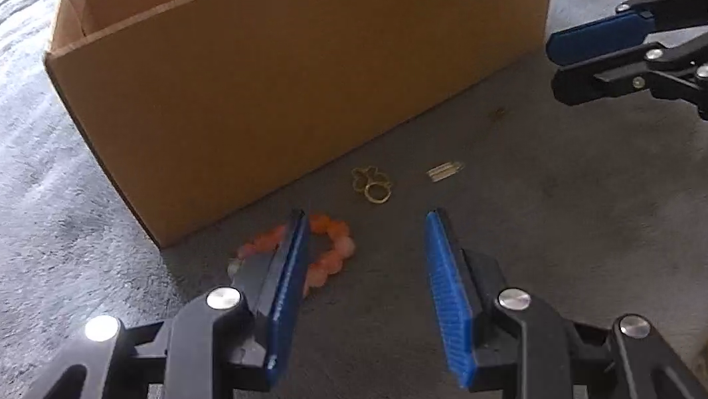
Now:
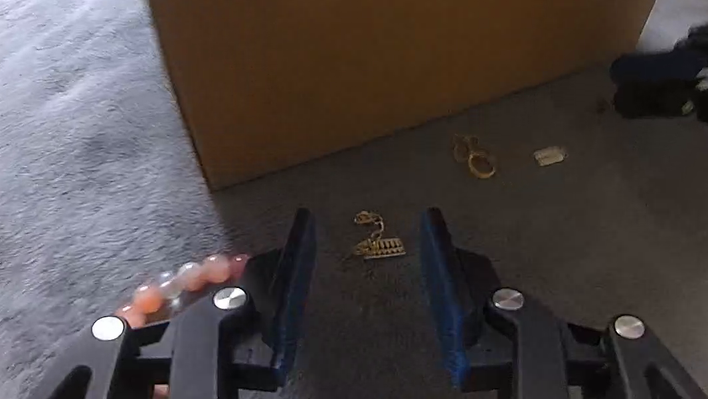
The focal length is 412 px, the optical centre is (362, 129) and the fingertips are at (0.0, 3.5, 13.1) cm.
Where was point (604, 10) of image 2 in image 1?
[498, 22]
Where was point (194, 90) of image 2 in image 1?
[130, 180]
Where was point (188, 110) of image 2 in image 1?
[128, 196]
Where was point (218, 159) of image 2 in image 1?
[161, 224]
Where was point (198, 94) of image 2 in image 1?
[134, 182]
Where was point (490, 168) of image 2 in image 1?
[386, 193]
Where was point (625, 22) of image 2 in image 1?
[522, 28]
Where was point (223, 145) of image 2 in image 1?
[163, 213]
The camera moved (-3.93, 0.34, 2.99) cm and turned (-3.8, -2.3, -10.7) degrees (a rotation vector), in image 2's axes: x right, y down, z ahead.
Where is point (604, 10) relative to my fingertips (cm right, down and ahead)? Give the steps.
Same point in image 1: (498, 22)
Lens distortion: too large to triangulate
Depth by eye ≈ 19.2 cm
Right of the camera ≈ 13.3 cm
Down from the camera ≈ -6.5 cm
From the fingertips = (right, down, depth) - fingertips = (13.3, -6.5, 19.2) - (0.0, 3.5, 13.1) = (13.3, -10.0, 6.1) cm
Between the fingers? no
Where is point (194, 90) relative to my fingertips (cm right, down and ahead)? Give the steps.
Same point in image 1: (130, 180)
Lens distortion: too large to triangulate
Depth by eye ≈ 12.2 cm
Right of the camera ≈ -5.3 cm
Down from the camera ≈ -1.2 cm
From the fingertips = (right, down, depth) - fingertips = (-5.3, -1.2, 12.2) - (0.0, 3.5, 13.1) = (-5.3, -4.7, -0.9) cm
Between the fingers? no
